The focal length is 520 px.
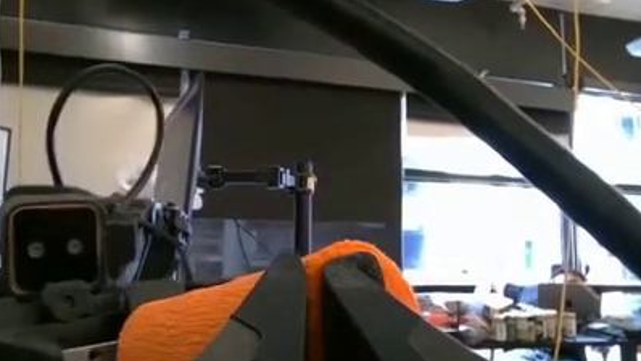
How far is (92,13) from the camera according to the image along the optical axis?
3.170 m

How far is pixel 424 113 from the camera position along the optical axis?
3.962 m

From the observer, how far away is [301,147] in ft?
11.422

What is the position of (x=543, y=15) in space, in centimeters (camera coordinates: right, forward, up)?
(169.5, 421.7, 127.0)

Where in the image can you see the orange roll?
[171, 334]

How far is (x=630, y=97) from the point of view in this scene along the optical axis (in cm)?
437.0

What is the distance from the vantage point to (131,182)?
3.147 meters

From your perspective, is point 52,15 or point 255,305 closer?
point 255,305

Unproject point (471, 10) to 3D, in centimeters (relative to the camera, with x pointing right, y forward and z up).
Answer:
(109.2, 399.2, 125.2)

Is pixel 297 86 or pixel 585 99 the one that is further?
pixel 585 99

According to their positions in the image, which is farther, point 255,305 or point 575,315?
point 575,315

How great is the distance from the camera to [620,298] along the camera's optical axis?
4112 mm

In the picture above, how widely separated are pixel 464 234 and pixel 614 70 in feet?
6.040

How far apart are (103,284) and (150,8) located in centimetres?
340.2

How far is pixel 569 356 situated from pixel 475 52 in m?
2.222

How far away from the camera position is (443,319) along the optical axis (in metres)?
2.299

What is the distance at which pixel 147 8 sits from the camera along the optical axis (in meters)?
3.281

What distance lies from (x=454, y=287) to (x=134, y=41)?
2.749 metres
